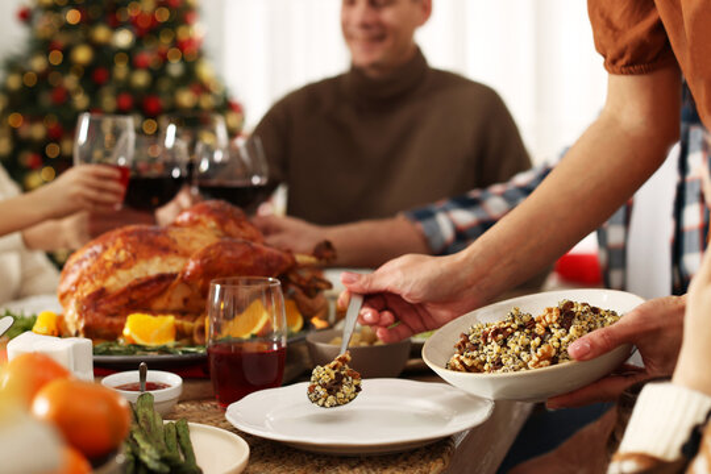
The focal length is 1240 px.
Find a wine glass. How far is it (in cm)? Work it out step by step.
Location: (245, 336)
Edge pixels: (238, 399), (249, 277)
Size in pixels = √((249 - 238)² + (399 - 277)²) = 122 px
Physical size ≈ 12.8 cm
Depth = focal length · physical size / size in pixels = 1240 · 12.8 / 122 = 130.1 cm
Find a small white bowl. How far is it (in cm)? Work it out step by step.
Location: (528, 378)
Edge pixels: (431, 368), (641, 302)
Size in pixels = √((641 - 431)² + (368 - 302)²) = 220 px
Physical size ≈ 20.8 cm
Depth = focal length · physical size / size in pixels = 1240 · 20.8 / 220 = 117.2 cm
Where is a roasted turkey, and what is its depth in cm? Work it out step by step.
Location: (174, 269)
Edge pixels: (58, 290), (327, 242)
Size in pixels = √((327 - 58)² + (290 - 242)²) = 273 px
Physical size ≈ 32.8 cm
Depth = focal length · physical size / size in pixels = 1240 · 32.8 / 273 = 149.0 cm
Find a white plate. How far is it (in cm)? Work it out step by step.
Location: (360, 418)
Edge pixels: (228, 420), (489, 412)
Size in pixels = √((489 - 228)² + (420 - 412)²) = 261 px
Physical size ≈ 24.7 cm
Depth = focal length · physical size / size in pixels = 1240 · 24.7 / 261 = 117.3 cm
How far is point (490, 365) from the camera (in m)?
1.190
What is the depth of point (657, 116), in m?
1.397
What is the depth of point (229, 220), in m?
1.665
